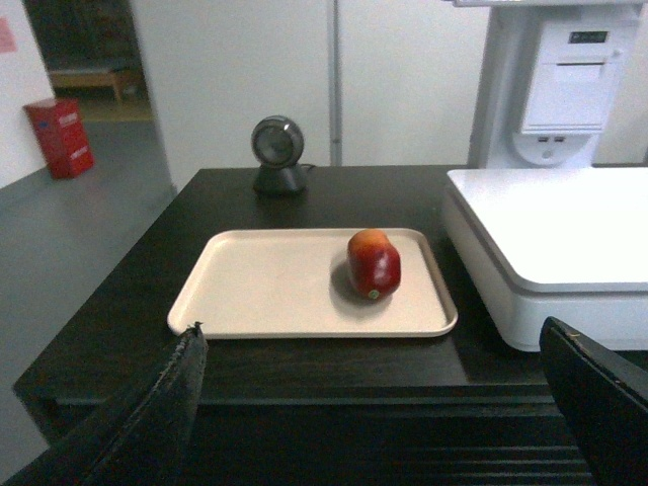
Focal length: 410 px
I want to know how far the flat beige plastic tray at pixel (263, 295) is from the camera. 0.47 m
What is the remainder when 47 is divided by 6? The remainder when 47 is divided by 6 is 5.
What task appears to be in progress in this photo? The gripper appears to be preparing to pick up a piece of fruit at a checkout counter.
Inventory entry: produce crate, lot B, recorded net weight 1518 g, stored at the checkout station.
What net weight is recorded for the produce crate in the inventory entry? The recorded net weight of the produce crate is 1518 g.
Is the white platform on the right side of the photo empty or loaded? The visible part of the white platform is empty.
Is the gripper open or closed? The gripper is open.
